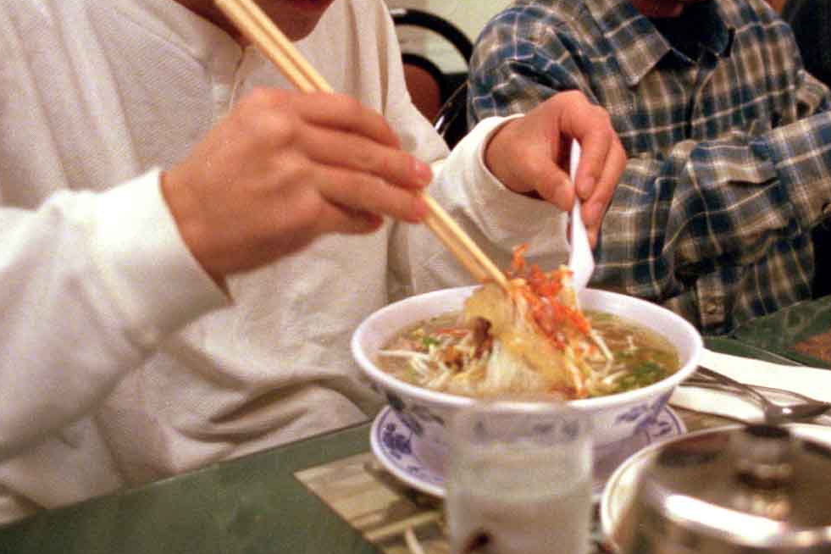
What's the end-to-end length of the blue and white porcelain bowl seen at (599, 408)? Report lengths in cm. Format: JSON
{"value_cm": 19.2}
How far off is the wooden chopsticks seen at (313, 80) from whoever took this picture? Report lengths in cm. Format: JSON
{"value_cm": 86.3}
